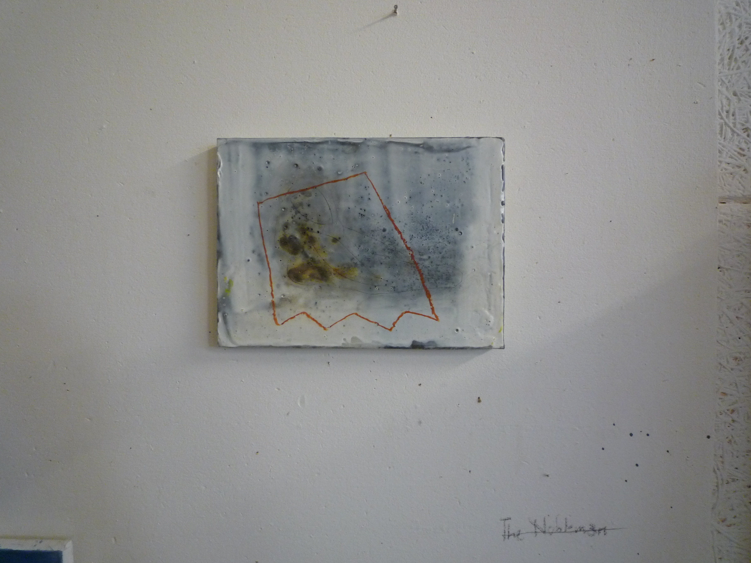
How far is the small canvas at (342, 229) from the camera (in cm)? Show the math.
Edge pixels: (216, 247), (503, 245)
Actual size: about 24.0 cm
Size in the image = sqrt((503 - 216)^2 + (247 - 245)^2) = 287 px
Focal length: about 540 px
Depth = focal length * actual size / size in the image = 540 * 24.0 / 287 = 45.2 cm
